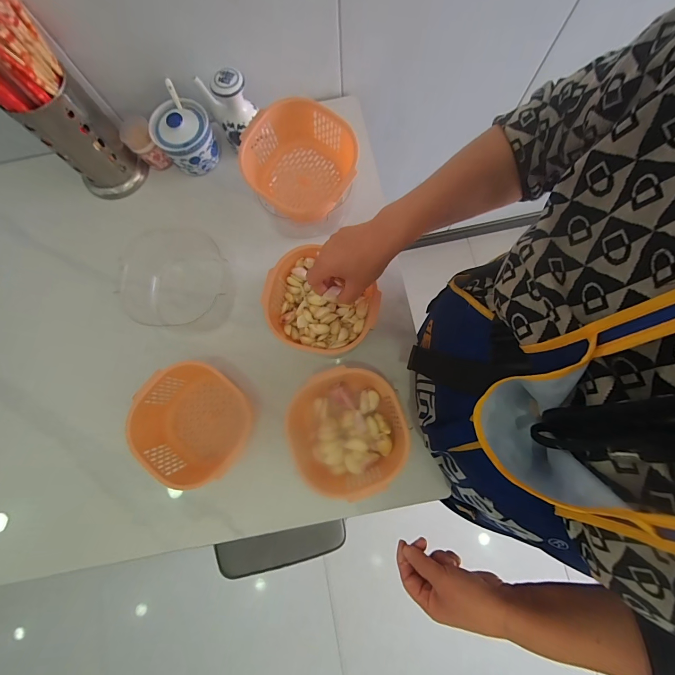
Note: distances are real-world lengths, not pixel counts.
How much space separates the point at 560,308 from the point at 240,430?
0.444 m

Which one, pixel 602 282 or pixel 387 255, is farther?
pixel 387 255

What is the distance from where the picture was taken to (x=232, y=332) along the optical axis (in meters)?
0.528

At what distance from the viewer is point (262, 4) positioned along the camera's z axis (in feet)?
1.647

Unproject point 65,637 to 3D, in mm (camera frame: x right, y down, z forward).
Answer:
(-1133, 1249, 1338)

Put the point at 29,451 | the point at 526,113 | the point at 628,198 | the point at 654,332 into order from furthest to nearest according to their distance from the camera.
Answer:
the point at 29,451 > the point at 526,113 > the point at 628,198 > the point at 654,332

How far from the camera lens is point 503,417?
0.830 feet

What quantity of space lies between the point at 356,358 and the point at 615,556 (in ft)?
1.175

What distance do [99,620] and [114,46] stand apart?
2.004 m

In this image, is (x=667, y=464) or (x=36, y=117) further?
(x=36, y=117)

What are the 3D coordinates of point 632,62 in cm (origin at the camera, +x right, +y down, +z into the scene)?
(20.0, -18.7, 21.8)

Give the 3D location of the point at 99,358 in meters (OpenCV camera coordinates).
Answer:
(-0.392, 0.035, 0.529)

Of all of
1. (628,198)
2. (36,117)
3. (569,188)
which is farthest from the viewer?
(36,117)

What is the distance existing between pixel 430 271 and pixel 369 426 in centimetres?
86.2

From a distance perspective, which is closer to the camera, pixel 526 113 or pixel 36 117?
pixel 526 113

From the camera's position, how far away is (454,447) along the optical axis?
0.314 meters

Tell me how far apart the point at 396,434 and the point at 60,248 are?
0.655 meters

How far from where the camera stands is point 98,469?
489mm

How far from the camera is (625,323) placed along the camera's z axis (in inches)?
6.93

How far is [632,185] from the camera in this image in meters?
0.192

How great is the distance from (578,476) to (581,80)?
0.319m

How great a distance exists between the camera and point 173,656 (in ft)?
4.381

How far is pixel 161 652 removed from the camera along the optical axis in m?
1.338
